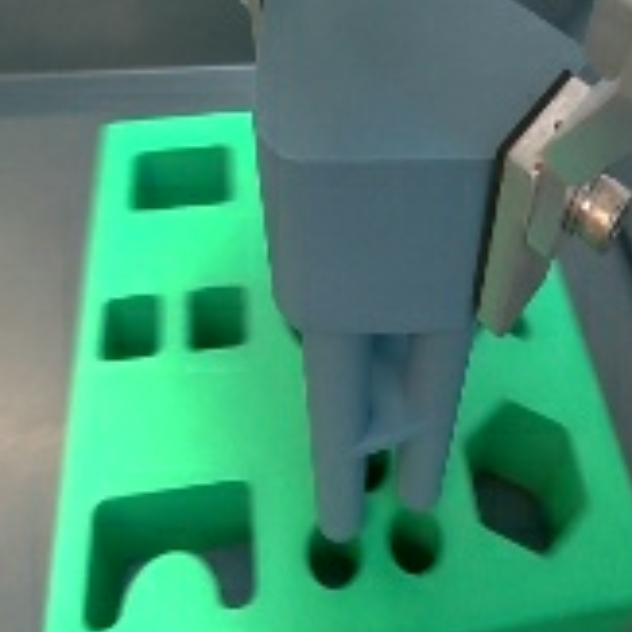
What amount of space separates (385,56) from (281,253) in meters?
0.04

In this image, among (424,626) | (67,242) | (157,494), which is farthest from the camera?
(67,242)

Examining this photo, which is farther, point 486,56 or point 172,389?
point 172,389

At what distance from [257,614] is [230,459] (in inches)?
1.93

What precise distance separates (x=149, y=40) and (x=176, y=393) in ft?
0.83

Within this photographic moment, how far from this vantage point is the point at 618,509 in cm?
23.8

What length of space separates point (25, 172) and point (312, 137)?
1.140 ft

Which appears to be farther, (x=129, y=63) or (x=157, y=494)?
(x=129, y=63)

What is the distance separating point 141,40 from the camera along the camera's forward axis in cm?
43.8

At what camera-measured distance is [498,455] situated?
0.28 m

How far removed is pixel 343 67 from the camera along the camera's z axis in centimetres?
12.0

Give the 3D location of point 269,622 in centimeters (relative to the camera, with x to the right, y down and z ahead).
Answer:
(-1.6, 8.3, 22.0)

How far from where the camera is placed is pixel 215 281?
293 millimetres

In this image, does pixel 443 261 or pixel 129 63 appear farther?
pixel 129 63

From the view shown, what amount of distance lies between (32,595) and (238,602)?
0.09 metres

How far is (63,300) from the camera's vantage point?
1.155 feet

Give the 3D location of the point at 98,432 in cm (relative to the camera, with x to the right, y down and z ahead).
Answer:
(-8.9, 3.6, 25.6)

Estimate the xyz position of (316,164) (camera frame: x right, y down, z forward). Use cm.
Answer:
(0.0, -2.0, 10.8)

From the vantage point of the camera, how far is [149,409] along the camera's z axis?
262 mm

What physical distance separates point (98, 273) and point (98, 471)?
80mm

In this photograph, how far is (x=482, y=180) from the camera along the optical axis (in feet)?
0.36

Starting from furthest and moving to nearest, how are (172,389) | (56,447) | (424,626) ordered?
1. (56,447)
2. (172,389)
3. (424,626)

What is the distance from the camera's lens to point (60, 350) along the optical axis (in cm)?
33.7
